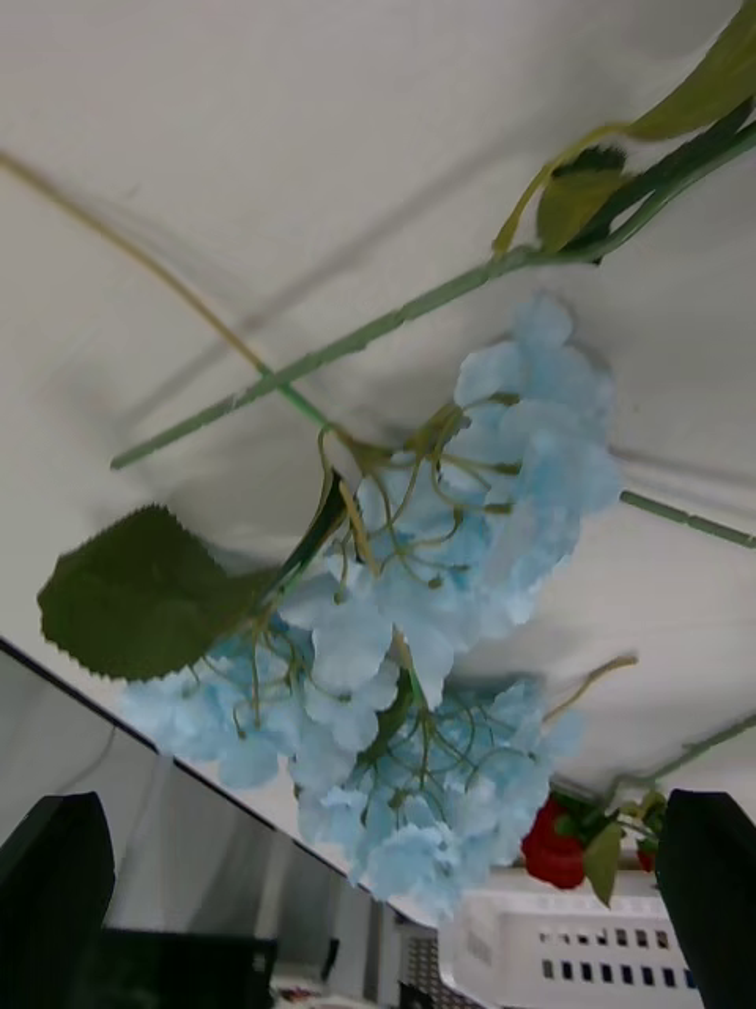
Which side edge of the image, left or right, would the red bloom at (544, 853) reach if pushed sideways along the longest route out?
left
If a spotlight crossed the photo starting at the left edge, would it light the leaf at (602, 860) after or before lighting the centre?
after
